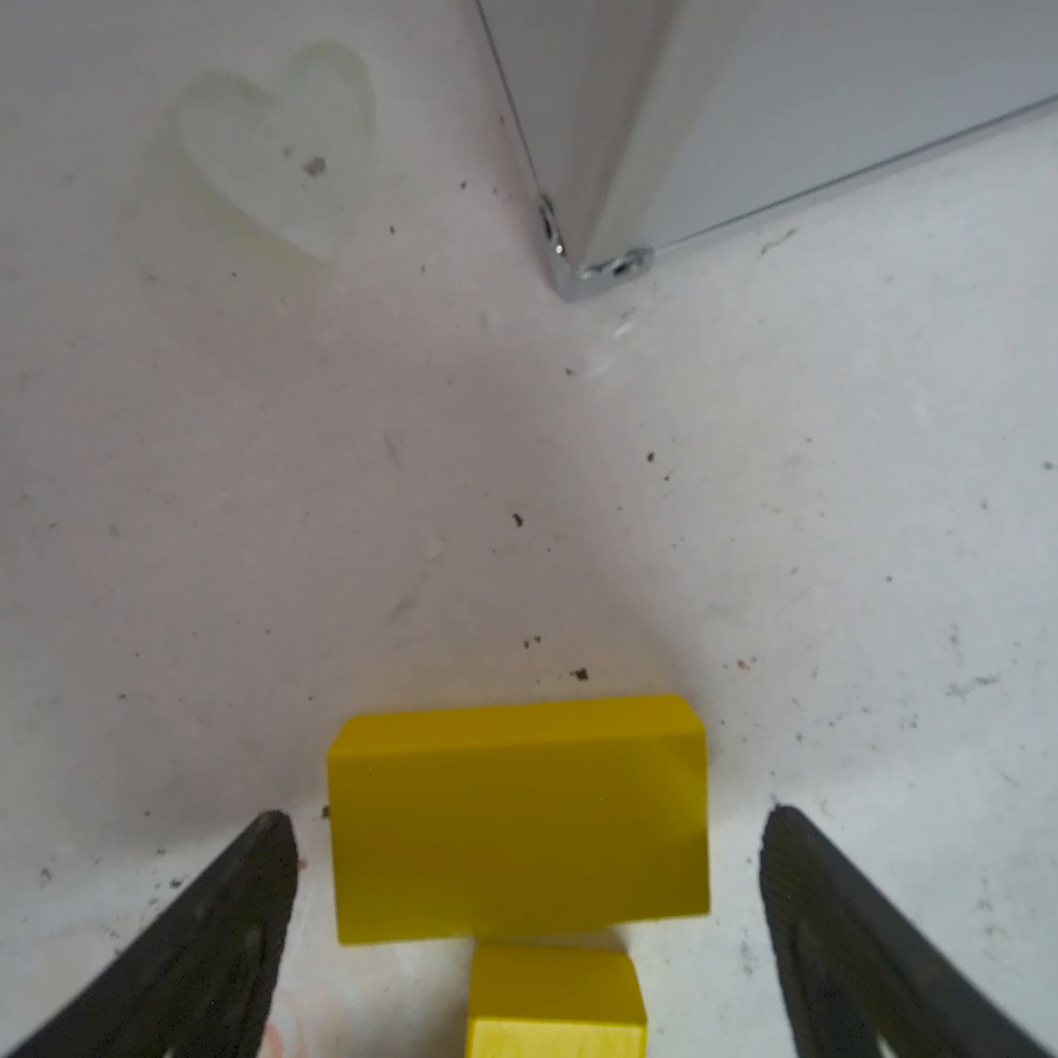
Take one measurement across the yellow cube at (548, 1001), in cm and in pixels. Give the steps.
Physical span ≈ 3.0 cm
Edges: (469, 1001), (642, 1001)
Span in pixels = 642 - 469 = 173 px
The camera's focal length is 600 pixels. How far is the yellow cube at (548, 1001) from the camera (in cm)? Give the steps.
Distance from the camera = focal length · physical span / span in pixels = 600 · 3.0 / 173 = 10.4 cm
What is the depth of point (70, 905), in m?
0.107
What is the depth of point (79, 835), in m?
0.107
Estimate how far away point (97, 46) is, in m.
0.100
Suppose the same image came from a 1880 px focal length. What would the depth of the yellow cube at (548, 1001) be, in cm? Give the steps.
Distance from the camera = focal length · physical span / span in pixels = 1880 · 3.0 / 173 = 32.6 cm
